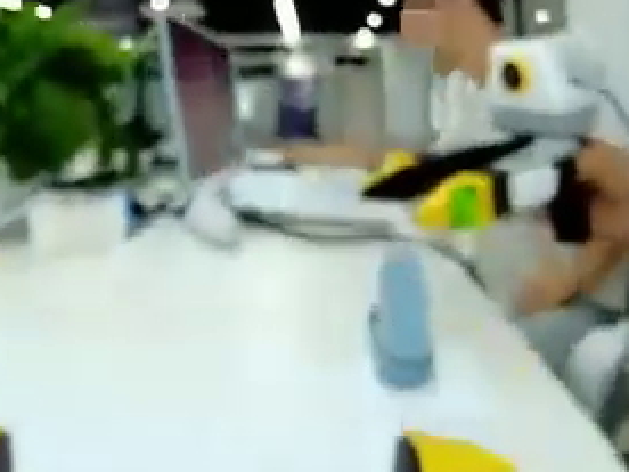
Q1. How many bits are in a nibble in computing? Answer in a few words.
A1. Four bits

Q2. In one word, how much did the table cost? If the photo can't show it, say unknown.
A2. Unknown

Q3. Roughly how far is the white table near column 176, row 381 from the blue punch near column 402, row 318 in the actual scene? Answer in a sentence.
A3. The distance is about 106 millimetres.

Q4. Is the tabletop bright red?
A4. No, the tabletop is white.

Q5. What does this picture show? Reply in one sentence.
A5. A blurry indoor view of a white table with a blue-grey object on it, a green plant and a screen on the left, and a person near yellow and black equipment on the right.

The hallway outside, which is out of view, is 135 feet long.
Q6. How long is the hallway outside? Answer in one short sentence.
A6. The hallway outside is 135 feet long.

